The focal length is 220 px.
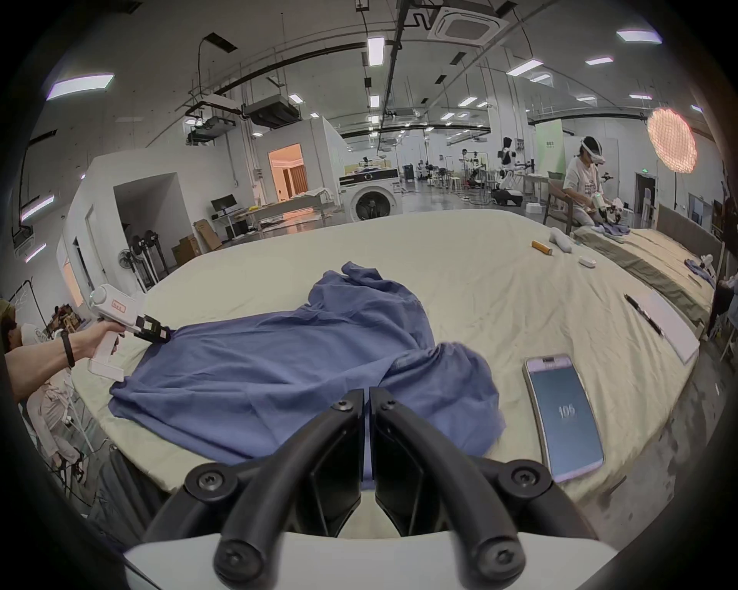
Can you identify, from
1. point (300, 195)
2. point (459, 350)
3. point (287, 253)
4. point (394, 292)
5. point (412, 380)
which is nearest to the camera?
point (412, 380)

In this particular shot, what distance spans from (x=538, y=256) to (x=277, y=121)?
23.697 feet

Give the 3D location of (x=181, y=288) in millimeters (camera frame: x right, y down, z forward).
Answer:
(-785, -29, 694)

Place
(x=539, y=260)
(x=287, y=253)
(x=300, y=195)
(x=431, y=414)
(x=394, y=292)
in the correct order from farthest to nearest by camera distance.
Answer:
1. (x=300, y=195)
2. (x=287, y=253)
3. (x=539, y=260)
4. (x=394, y=292)
5. (x=431, y=414)

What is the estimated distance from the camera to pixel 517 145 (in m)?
4.58

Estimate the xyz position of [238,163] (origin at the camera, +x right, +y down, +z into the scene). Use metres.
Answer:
(-4.012, -4.043, 5.129)

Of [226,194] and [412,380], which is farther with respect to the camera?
[226,194]

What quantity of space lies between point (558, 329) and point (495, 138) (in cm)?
773.9

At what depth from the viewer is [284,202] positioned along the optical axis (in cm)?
191.7

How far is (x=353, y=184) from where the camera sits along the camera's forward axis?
1959mm

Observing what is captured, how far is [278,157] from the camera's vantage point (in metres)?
5.83

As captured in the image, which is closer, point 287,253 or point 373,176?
point 287,253

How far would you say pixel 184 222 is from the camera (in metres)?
4.03

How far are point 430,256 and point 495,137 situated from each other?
7541 millimetres

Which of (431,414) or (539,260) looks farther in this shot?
(539,260)

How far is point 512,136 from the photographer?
4.49m

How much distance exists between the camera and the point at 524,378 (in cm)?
20.8

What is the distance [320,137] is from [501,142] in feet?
18.32

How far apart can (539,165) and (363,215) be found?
494.0cm

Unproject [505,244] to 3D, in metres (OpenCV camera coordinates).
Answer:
(0.401, -0.150, 0.552)

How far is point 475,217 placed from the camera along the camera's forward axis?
34.06 inches

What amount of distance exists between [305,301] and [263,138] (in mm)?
7810

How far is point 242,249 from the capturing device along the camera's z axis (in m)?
1.03
